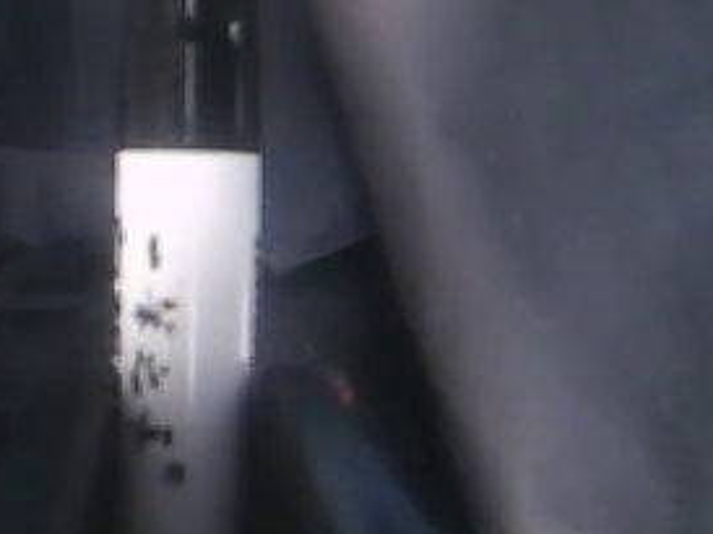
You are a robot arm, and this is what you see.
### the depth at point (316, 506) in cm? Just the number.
9.3

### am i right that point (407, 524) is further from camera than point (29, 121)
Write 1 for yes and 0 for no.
0

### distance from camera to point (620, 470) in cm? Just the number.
25.2

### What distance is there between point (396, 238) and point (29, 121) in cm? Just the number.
8.4

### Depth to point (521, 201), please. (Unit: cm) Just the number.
25.3

